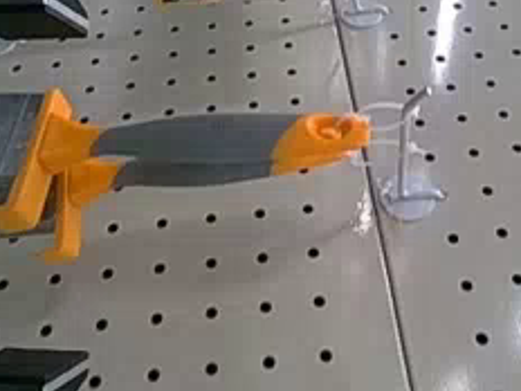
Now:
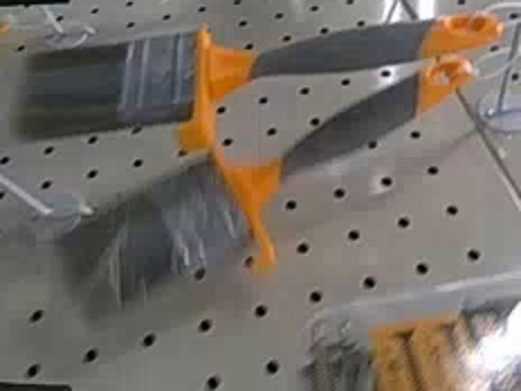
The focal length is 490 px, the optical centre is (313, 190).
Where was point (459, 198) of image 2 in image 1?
[330, 292]
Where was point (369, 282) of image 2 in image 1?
[211, 367]
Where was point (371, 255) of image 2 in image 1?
[223, 337]
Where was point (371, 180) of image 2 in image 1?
[247, 254]
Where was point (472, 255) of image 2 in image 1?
[324, 355]
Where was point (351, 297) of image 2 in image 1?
[188, 382]
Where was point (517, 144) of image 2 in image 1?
[411, 236]
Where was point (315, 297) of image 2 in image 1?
[156, 374]
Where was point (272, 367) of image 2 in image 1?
out of view
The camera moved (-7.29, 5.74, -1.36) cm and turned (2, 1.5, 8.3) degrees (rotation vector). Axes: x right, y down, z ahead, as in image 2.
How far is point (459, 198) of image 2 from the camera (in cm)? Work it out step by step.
Same point in image 1: (330, 292)
Lens distortion: small
Corrected for the turn = (330, 292) rotated by (-2, -1.5, -8.3) degrees = (333, 307)
Shift in x = 333 - 459 = -126 px
Pixels from centre = 333 - 313 = 20 px
Depth = (focal length · move right - pixels from centre · move ahead) / shift = (490 · (-7.29) - 20 · (-1.36)) / (-126) = (-3572.1 - (-27.2)) / (-126) = -3544.9 / (-126) = 28.1 cm
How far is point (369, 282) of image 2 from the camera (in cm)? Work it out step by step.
Same point in image 1: (211, 367)
Lens distortion: small
Corrected for the turn = (211, 367) rotated by (-2, -1.5, -8.3) degrees = (225, 402)
Shift in x = 225 - 369 = -144 px
Pixels from centre = 225 - 313 = -88 px
Depth = (focal length · move right - pixels from centre · move ahead) / shift = (490 · (-7.29) - (-88) · (-1.36)) / (-144) = (-3572.1 - 119.68) / (-144) = -3691.78 / (-144) = 25.6 cm
